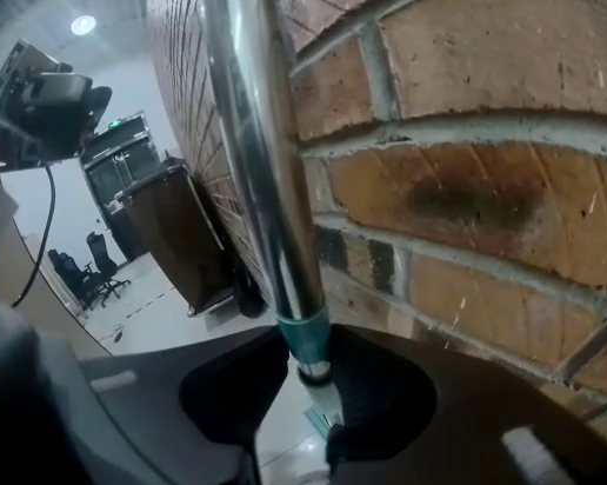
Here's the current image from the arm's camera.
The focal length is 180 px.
Depth to the spot at 329,217, please. (Unit: mm) Digits only. -> 141
What's the distance between the spot at 440,192 and the spot at 329,217 in mm? Digits only. -> 86
Now determine: the spot at 259,340 or the spot at 226,319, which is farther from the camera? -> spot at 226,319
Between the spot at 208,253 and the spot at 299,311, what's closest to the camera? -> spot at 299,311
Distance of the spot at 264,336 from the lens in mm? Digits only. -> 83
The spot at 440,192 closer than 200 mm to the lens? (Y/N) -> Y
